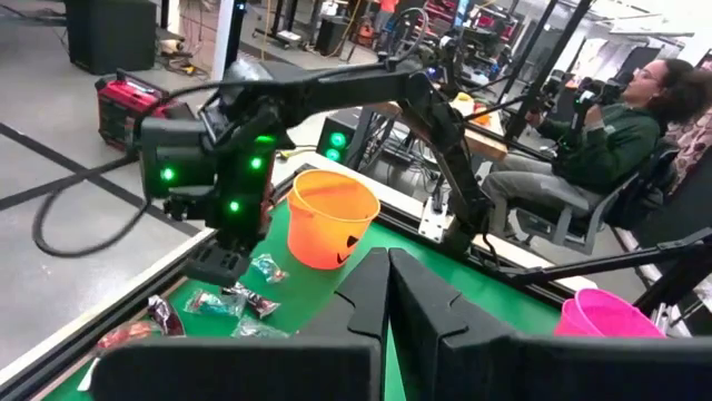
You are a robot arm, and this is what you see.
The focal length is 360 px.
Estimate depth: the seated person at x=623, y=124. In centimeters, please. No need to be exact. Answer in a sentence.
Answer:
From the viewpoint of this photo, the seated person at x=623, y=124 is 169 cm away.
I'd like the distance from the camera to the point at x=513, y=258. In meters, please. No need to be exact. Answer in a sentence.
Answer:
The point at x=513, y=258 sits 0.78 m from the camera.
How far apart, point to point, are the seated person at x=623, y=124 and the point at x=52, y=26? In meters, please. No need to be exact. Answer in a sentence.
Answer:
A straight line from the seated person at x=623, y=124 to the point at x=52, y=26 would be 4.19 m long.
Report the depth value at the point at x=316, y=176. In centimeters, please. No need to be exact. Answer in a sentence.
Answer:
Seen from the camera, the point at x=316, y=176 lies at a depth of 63 cm.
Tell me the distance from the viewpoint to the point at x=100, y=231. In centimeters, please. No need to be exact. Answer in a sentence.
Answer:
In camera coordinates, the point at x=100, y=231 has a depth of 159 cm.
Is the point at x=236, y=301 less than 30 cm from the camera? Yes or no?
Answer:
No.
